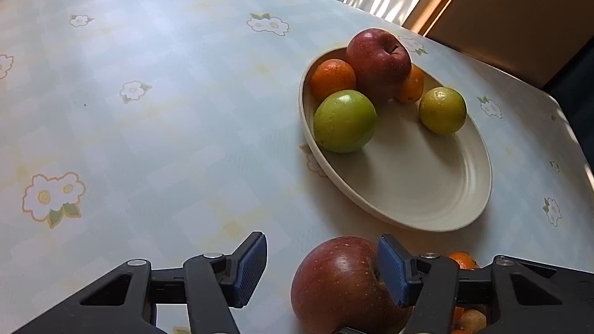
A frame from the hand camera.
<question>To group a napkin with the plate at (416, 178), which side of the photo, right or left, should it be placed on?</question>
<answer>Right</answer>
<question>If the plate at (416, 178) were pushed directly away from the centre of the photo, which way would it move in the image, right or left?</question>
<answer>Right</answer>
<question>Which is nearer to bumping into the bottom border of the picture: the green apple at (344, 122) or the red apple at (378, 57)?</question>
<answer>The green apple</answer>
